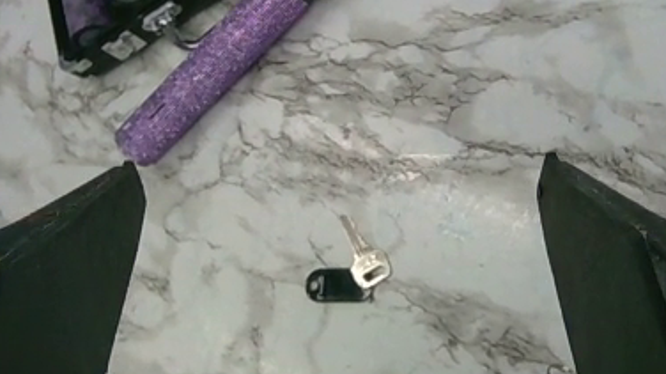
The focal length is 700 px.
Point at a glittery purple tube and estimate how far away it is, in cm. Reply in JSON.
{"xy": [270, 9], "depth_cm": 51.8}
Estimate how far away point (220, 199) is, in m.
0.521
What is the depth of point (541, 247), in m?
0.418
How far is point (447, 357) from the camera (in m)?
0.418
